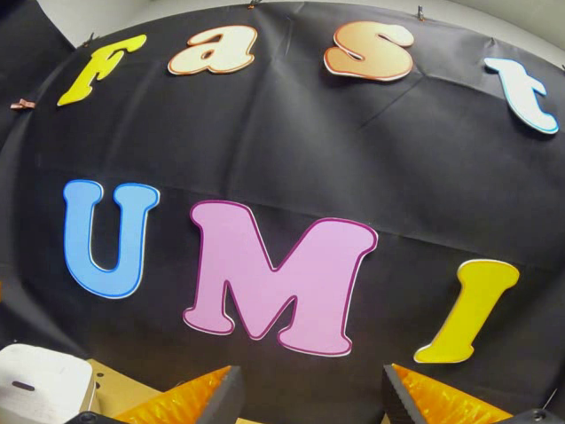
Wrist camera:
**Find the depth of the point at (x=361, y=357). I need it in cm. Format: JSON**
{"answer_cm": 50.5}

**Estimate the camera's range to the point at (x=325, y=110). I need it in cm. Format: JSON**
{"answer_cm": 56.8}

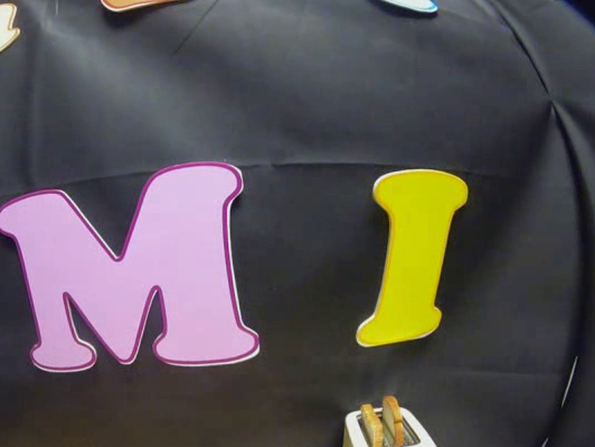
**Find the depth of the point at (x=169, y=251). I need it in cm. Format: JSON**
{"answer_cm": 44.3}

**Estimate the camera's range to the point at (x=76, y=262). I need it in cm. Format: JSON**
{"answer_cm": 41.5}

